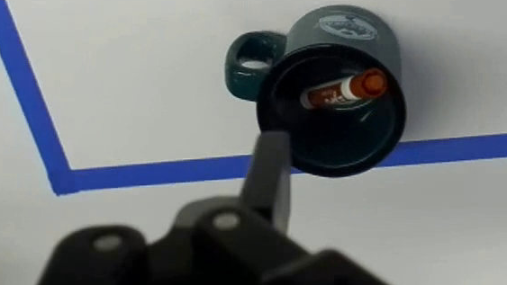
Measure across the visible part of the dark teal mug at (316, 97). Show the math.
Physical size ≈ 10.5 cm
Edges: (256, 118), (399, 69)
Size in pixels = √((399 − 256)² + (118 − 69)²) = 151 px
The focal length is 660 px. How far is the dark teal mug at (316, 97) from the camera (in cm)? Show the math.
Distance = focal length × physical size ÷ size in pixels = 660 × 10.5 ÷ 151 = 45.9 cm
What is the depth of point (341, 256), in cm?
9.6
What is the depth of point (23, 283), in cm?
69.0
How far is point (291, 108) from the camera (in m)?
0.50
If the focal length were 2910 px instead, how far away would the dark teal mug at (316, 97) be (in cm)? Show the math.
Distance = focal length × physical size ÷ size in pixels = 2910 × 10.5 ÷ 151 = 202.4 cm
